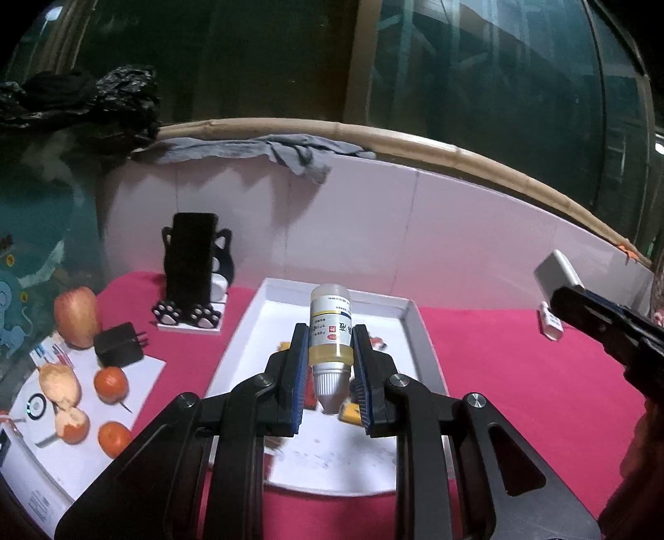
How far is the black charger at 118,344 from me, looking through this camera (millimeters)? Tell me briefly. I'd estimate 225 mm.
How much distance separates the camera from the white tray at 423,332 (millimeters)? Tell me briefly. 354 mm or so.
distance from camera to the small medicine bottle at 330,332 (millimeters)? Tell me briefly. The small medicine bottle at 330,332 sits about 109 mm away.
